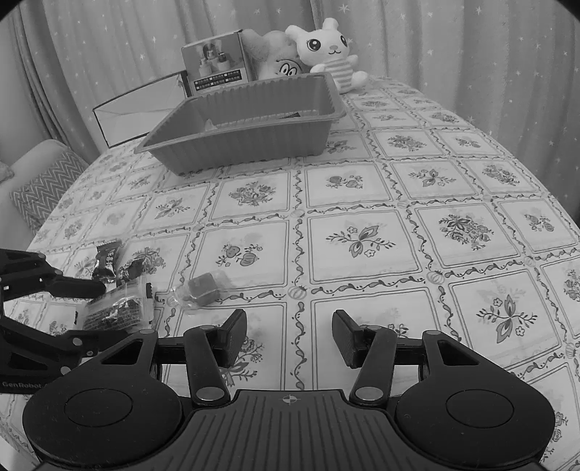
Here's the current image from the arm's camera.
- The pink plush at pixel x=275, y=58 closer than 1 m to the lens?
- yes
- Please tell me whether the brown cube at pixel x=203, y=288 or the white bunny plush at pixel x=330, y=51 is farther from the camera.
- the white bunny plush
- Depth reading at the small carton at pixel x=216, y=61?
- around 0.469 m
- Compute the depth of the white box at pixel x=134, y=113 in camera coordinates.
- around 0.518 m
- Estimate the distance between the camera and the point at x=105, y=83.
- around 0.829 m
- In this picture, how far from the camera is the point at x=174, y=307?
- around 0.200 m
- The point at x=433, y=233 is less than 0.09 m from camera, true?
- no
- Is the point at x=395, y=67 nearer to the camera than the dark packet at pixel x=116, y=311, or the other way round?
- the dark packet at pixel x=116, y=311
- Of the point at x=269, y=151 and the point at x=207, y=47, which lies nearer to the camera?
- the point at x=269, y=151
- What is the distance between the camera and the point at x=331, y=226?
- around 0.233 m
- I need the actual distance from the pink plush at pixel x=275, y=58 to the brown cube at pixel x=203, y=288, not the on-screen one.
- around 0.531 m
